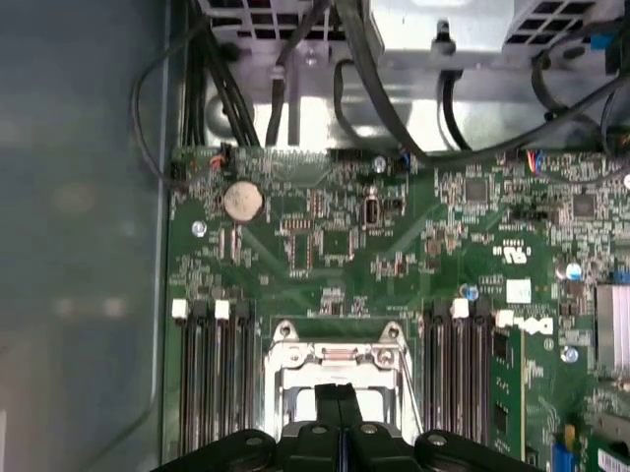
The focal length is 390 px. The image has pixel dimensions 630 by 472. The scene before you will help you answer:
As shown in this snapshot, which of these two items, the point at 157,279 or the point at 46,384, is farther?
the point at 157,279

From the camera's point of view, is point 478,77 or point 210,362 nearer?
point 210,362

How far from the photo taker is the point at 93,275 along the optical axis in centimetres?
14.1

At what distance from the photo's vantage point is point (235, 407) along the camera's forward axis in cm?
19.9

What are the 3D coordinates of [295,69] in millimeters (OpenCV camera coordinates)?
(-10, -98, 224)

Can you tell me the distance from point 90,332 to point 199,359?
0.07 m

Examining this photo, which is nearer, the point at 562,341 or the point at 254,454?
the point at 254,454

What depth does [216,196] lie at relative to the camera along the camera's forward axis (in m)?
0.20

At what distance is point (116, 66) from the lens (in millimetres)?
156

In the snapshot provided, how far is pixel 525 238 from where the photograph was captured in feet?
0.68

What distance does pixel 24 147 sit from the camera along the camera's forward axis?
107mm

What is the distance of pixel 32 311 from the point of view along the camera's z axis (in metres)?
0.11

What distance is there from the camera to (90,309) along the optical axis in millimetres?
139

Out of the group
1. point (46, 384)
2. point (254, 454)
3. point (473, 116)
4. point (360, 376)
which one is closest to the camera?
point (254, 454)

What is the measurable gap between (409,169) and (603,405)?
0.521 ft

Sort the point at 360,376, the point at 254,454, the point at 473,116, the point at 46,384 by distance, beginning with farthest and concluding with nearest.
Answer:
the point at 473,116
the point at 360,376
the point at 46,384
the point at 254,454

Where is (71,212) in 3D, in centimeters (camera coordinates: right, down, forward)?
(-8.0, -0.9, 12.9)

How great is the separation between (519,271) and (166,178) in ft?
0.61

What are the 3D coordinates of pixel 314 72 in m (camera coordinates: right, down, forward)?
(0.001, -0.096, 0.224)

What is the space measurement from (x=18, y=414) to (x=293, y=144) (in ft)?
0.56

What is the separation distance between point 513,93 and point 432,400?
17.7cm

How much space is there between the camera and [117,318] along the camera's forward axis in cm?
15.9

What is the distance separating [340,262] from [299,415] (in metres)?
0.08
